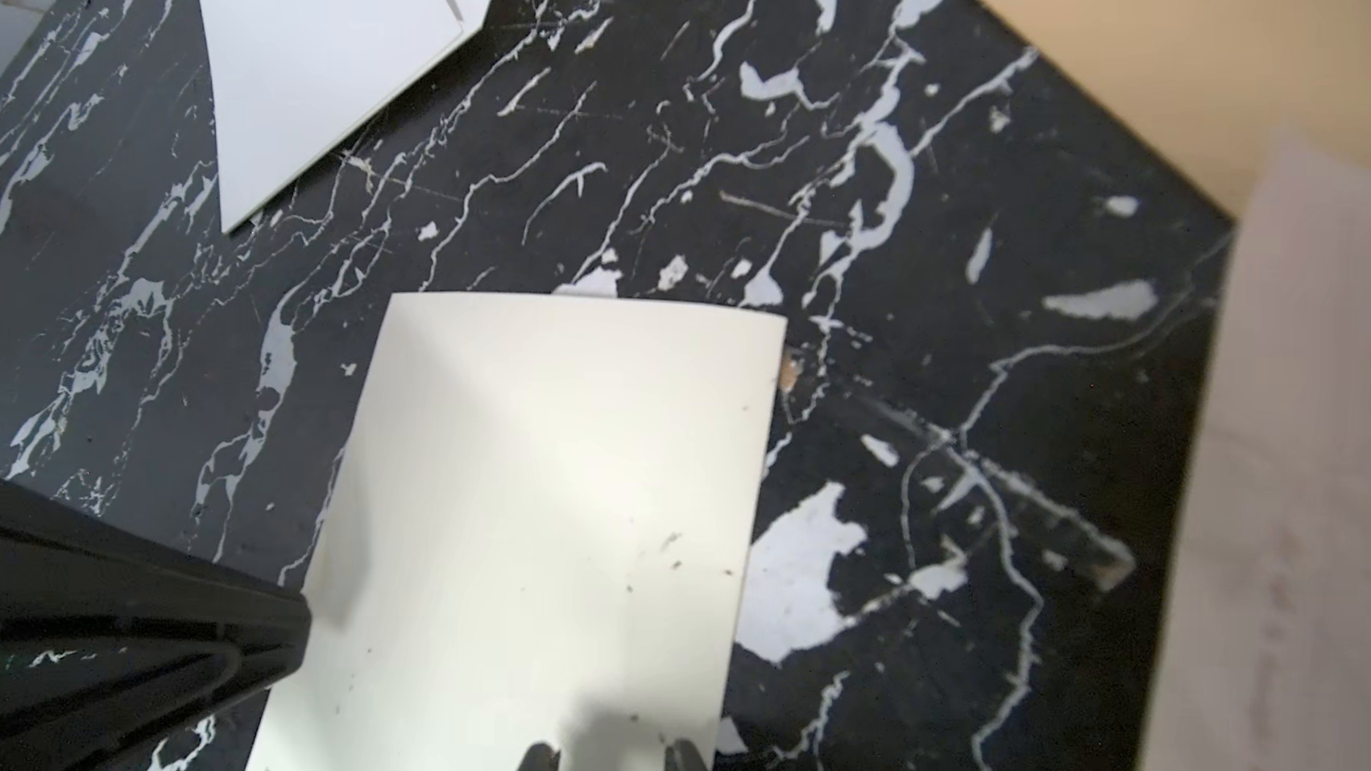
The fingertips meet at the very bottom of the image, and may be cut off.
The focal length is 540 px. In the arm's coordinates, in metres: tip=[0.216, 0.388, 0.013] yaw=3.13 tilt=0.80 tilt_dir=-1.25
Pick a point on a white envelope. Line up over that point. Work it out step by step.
White envelope: pixel (526, 583)
Where the gripper would land: (623, 764)
Offset right in the picture ≈ -0.021 m
Offset up in the picture ≈ 0.031 m
Picture right, in the arm's axes = (cos(yaw), sin(yaw)) = (cos(3.13), sin(3.13)) = (-1.000, 0.012)
Picture up, in the arm's axes = (-sin(yaw), cos(yaw)) = (-0.012, -1.000)
Move = offset right × picture right + offset up × picture up = -0.021 × (-1.000, 0.012) + 0.031 × (-0.012, -1.000) = (0.021, -0.031) m
Target = tip + move = (0.216, 0.388) + (0.021, -0.031) = (0.237, 0.357) m
Length of the move = √(0.021² + (-0.031)²) = 0.037 m
Already lined up (within 0.02 m)? 0.037 ≥ 0.02, so no
